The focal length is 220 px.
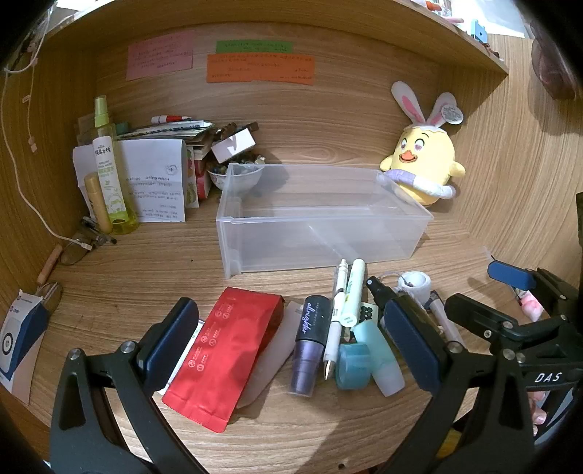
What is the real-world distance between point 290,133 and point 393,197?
0.242 metres

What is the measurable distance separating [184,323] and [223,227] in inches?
4.94

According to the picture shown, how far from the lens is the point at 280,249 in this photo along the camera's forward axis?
0.239 m

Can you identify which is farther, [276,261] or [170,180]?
[170,180]

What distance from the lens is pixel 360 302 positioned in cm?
19.6

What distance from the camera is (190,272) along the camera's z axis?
0.246 m

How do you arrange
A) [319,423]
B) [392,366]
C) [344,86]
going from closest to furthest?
[319,423]
[392,366]
[344,86]

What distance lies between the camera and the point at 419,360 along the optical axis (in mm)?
67

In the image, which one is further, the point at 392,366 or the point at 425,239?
the point at 425,239

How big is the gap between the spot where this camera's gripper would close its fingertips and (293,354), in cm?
6.7

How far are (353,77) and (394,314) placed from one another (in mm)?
467

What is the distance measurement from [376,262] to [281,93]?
352 mm

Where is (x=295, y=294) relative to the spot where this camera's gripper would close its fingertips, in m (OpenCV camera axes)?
(0.004, 0.026, 0.105)

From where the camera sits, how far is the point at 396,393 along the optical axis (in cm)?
14.4

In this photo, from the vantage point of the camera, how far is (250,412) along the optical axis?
131mm

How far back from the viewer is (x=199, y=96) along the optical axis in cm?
34.4

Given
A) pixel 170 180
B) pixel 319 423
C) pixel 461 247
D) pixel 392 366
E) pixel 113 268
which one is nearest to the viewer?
pixel 319 423

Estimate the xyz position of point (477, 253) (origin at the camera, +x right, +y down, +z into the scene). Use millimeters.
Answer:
(349, 31, 315)

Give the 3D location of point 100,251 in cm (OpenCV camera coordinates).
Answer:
(-29.2, 2.1, 25.0)

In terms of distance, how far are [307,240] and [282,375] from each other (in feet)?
0.449

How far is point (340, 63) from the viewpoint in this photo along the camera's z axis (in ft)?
1.146

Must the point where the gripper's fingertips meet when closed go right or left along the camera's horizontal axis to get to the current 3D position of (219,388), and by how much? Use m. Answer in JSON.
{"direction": "left", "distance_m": 0.049}

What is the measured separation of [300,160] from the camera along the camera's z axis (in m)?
0.466

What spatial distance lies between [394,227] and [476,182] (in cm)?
29.5

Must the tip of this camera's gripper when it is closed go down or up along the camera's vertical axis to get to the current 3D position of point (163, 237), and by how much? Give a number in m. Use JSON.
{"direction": "up", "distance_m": 0.034}

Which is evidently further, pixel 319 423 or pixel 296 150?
pixel 296 150

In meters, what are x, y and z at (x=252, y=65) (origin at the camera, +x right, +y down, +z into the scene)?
(-0.075, -0.325, 0.330)
